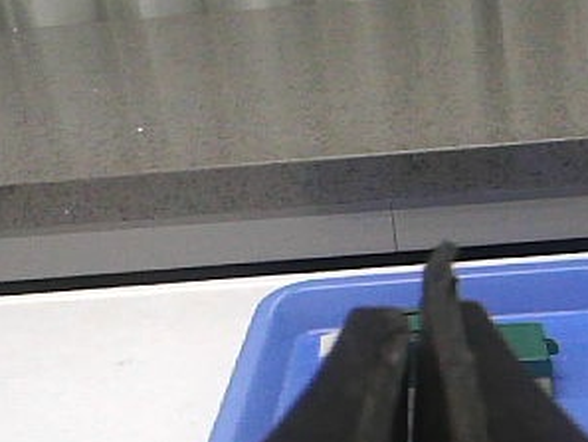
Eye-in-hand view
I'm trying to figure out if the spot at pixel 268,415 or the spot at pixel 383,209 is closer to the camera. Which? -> Between the spot at pixel 268,415 and the spot at pixel 383,209, the one closer to the camera is the spot at pixel 268,415.
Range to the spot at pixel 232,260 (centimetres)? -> The spot at pixel 232,260 has a depth from the camera of 79.4 cm.
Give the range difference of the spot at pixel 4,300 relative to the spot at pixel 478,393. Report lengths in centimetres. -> The additional distance from the camera to the spot at pixel 4,300, beyond the spot at pixel 478,393, is 73.2 cm.
